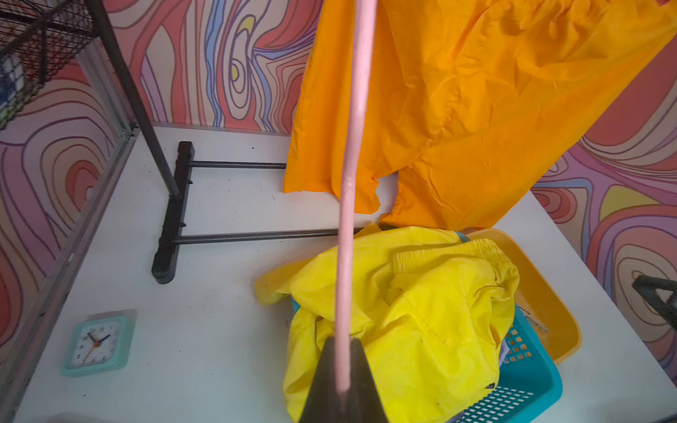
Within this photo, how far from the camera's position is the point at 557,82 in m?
0.331

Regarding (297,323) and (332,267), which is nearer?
(297,323)

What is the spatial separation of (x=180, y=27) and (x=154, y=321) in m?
0.530

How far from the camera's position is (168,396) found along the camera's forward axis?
34.1 centimetres

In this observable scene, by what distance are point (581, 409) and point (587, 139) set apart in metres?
0.643

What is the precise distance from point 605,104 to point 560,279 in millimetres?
432

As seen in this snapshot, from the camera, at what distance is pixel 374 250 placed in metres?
0.413

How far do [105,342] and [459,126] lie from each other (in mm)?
598

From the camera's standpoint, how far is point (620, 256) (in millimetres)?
635

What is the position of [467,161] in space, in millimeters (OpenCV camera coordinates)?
(240, -87, 466)

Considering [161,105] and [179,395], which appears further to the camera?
[161,105]

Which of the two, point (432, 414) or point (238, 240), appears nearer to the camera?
point (432, 414)

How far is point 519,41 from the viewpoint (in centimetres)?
31.7

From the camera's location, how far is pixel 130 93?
0.327m

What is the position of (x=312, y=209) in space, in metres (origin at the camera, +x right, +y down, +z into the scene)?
(-0.060, -0.004, 0.573)

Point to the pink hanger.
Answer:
(352, 145)

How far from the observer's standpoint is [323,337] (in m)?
0.314

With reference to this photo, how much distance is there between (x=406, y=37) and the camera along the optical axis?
1.129 ft
